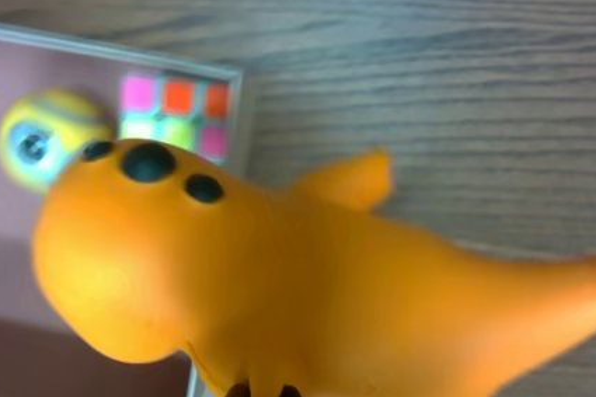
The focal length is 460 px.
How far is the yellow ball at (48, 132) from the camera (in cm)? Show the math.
Real span ≈ 5.7 cm
Edges: (3, 168), (90, 101)
Span in pixels = √((90 − 3)² + (168 − 101)²) = 110 px
Distance = focal length × real span ÷ span in pixels = 460 × 5.7 ÷ 110 = 23.8 cm
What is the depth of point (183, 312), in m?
0.113
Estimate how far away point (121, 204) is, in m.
0.113
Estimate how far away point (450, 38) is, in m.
0.246
